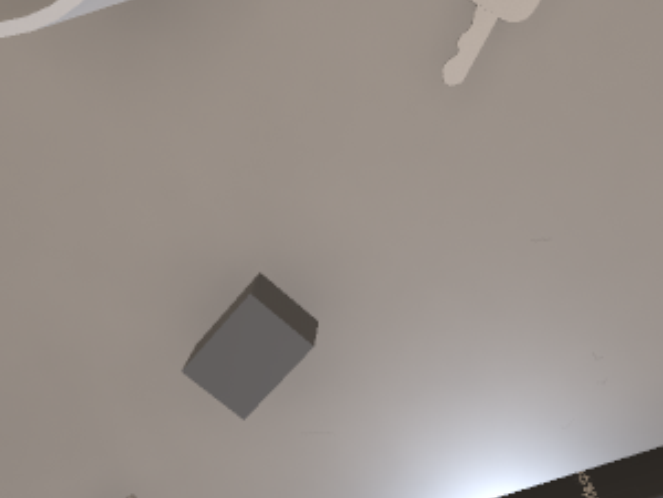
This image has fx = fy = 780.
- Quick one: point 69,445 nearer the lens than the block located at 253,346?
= no
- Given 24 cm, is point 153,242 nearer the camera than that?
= no
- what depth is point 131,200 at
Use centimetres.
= 30.8
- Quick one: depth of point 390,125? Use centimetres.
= 29.6
